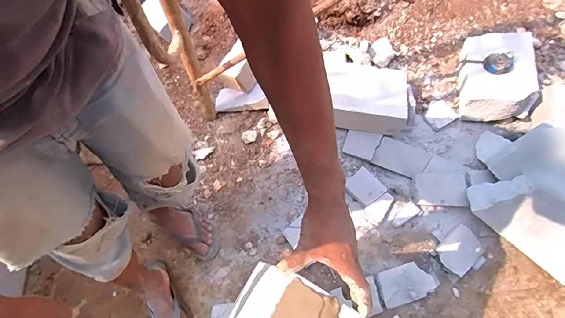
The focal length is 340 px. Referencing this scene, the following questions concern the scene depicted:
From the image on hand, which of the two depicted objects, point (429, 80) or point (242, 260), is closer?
point (242, 260)

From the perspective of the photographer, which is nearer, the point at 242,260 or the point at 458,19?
the point at 242,260

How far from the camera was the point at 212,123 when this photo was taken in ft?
4.186

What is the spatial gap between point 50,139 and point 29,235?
0.177 m

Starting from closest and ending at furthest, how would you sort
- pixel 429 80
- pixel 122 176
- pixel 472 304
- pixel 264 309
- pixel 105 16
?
1. pixel 105 16
2. pixel 122 176
3. pixel 264 309
4. pixel 472 304
5. pixel 429 80

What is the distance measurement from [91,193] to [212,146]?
0.595 metres

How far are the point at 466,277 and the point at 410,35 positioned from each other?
3.079 feet

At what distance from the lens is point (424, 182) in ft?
3.776

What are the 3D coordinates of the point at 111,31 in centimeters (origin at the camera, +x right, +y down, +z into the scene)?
(-22.8, -17.0, 45.3)

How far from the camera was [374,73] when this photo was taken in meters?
1.227

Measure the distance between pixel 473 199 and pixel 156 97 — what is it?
98.5 centimetres

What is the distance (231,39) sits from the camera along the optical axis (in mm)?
1325

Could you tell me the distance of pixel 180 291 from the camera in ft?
3.424

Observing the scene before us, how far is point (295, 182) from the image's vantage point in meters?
1.167

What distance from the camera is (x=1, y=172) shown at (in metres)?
0.455

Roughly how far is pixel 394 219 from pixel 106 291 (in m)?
0.963

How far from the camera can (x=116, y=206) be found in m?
0.705

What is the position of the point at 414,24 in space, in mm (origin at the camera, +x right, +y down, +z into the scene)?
(539, -552, 1385)

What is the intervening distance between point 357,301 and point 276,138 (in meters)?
0.854

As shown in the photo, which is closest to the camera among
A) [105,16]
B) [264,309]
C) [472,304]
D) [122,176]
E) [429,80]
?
[105,16]

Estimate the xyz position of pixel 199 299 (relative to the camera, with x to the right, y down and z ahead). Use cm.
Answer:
(-25.0, 42.5, 102.7)

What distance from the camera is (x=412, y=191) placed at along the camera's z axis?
3.802 ft

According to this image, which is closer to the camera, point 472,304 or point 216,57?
point 472,304
